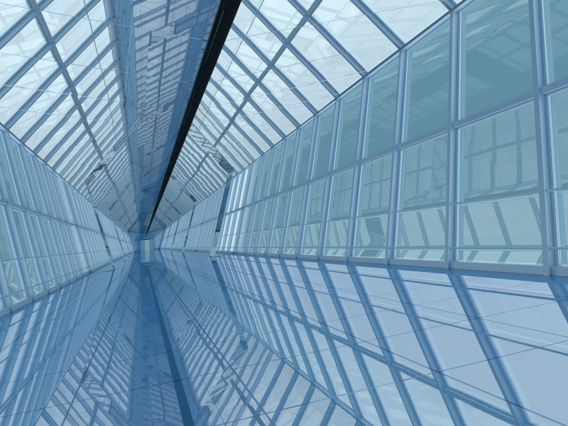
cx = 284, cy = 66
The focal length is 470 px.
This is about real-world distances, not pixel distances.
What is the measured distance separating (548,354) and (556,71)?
5588 centimetres

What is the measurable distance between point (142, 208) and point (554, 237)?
35671mm

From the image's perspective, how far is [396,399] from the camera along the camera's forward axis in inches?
92.1

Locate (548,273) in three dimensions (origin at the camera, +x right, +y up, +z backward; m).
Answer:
(3.06, -2.39, -5.43)

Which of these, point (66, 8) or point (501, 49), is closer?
point (66, 8)

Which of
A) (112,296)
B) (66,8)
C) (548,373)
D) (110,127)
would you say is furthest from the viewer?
(110,127)

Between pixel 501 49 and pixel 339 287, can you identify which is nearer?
pixel 339 287

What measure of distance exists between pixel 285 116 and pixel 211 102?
4.91 m

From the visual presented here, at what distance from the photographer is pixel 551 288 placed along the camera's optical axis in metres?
4.69

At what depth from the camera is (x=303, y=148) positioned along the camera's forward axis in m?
35.0

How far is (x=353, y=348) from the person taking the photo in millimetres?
3379

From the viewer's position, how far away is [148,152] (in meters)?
15.2

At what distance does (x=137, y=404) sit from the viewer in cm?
274

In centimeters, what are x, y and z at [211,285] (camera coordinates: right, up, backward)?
(-141, -424, -908)

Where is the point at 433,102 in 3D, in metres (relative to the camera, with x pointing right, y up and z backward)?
(14.13, -3.37, -44.40)

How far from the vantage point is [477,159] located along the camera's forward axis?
43607 millimetres

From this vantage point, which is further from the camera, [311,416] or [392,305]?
[392,305]

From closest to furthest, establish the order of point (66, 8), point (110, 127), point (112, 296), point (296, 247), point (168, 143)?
point (66, 8) → point (112, 296) → point (110, 127) → point (168, 143) → point (296, 247)

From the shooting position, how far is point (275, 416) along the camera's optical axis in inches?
91.0

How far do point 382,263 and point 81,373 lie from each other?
6.84 m

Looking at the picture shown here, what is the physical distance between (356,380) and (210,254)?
24.3 meters

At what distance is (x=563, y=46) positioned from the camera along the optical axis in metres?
52.2

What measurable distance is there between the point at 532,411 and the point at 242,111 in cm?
1027
